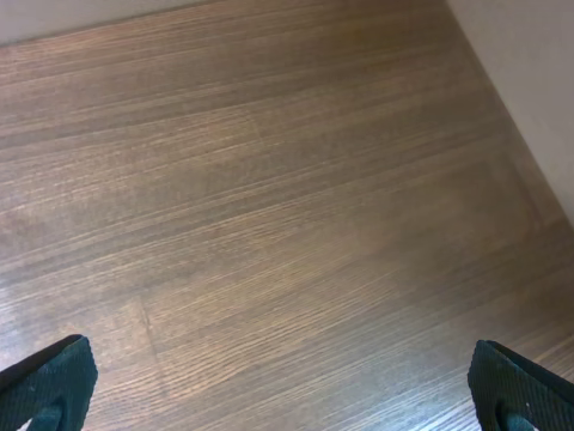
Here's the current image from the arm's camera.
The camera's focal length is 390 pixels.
Query: I need to know: is the point at (460, 18) nearer the camera than the point at (486, 273) is? True or false?
Result: false
Query: Please verify whether the lens is less than 60 cm from the point at (254, 314). True or false?
Result: true
Query: Let me know the depth of the point at (206, 283).
Result: Approximately 36.9 cm.
Query: Let me know whether the point at (466, 296) is farther from the camera than 82 cm. True or false?
Result: false
Query: Estimate the distance that separates the point at (460, 18) and the point at (321, 198).
Result: Estimated: 33.0 cm.
Query: Guess how far the point at (468, 261) is from the lens.
Result: About 43.3 cm from the camera.
Query: What's the depth of the point at (321, 198) in this frame?
Result: Close to 41.5 cm.
Query: Taking depth into account, what's the distance between the point at (254, 314) and the point at (486, 273)?
Result: About 26.3 cm, straight-line.
